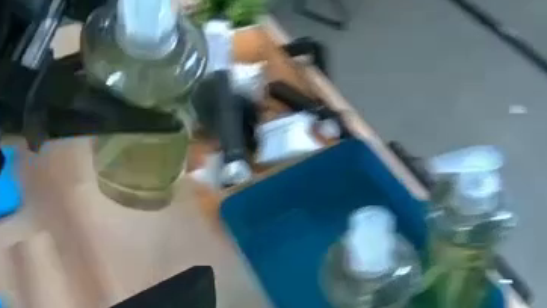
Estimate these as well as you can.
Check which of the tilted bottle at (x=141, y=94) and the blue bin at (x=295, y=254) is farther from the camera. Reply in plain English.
Between the tilted bottle at (x=141, y=94) and the blue bin at (x=295, y=254), the more distant from the lens is the blue bin.
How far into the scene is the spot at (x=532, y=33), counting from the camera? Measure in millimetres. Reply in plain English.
The spot at (x=532, y=33) sits 2093 mm from the camera.
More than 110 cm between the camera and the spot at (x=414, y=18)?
yes
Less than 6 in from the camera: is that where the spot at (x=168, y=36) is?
no
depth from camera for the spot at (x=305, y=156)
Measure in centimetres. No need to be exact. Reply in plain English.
Measured from the camera, the spot at (x=305, y=156) is 54 cm away.
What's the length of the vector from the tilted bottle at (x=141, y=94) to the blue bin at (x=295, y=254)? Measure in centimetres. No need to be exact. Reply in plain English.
Measured point to point, the tilted bottle at (x=141, y=94) and the blue bin at (x=295, y=254) are 32 cm apart.
